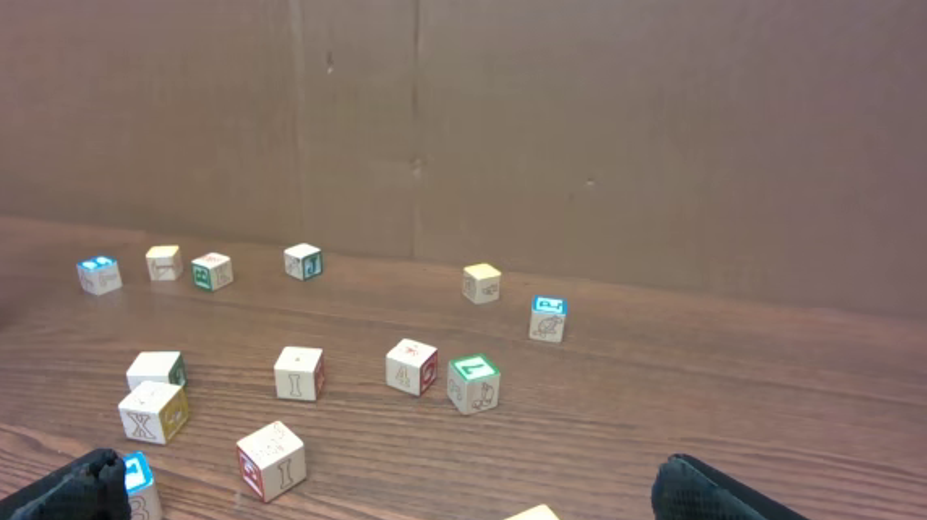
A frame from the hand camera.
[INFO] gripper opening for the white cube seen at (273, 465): 1.6 inches
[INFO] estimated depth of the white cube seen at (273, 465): 12.1 inches
